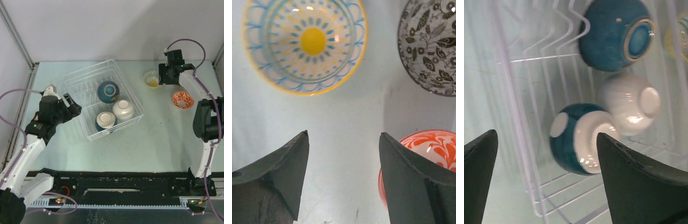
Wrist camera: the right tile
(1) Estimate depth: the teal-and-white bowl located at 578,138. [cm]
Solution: I'd estimate 27.6 cm.
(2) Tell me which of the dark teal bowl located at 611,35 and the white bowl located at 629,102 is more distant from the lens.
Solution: That's the white bowl.
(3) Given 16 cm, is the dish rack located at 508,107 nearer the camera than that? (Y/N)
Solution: N
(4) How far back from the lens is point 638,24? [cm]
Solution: That's 28.6 cm.
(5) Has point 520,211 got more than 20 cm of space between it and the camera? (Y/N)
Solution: Y
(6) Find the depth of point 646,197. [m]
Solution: It's about 0.079 m away.
